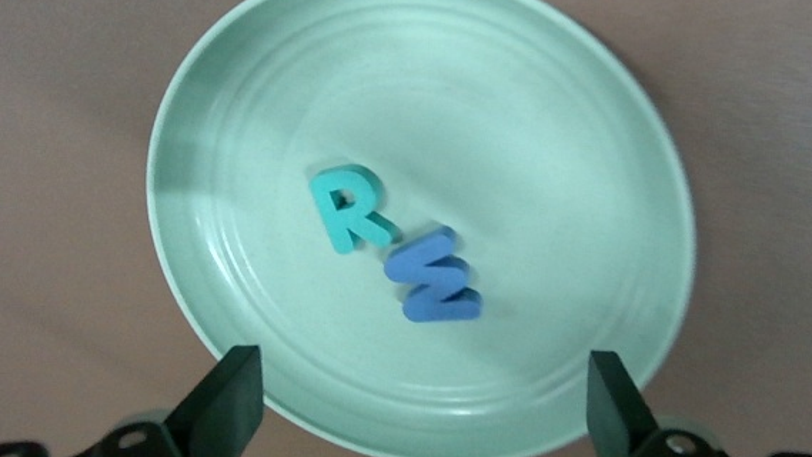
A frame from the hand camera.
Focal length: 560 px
Relative to the gripper, the mint green plate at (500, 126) is on the right.
Relative to where the jaws point in the wrist view, the teal letter at (347, 192) is 48 millimetres up.
The sideways correction needed to align the end effector with the teal letter at (347, 192) is 34 millimetres left.
In my own camera frame, to point at the mint green plate I have to go up.
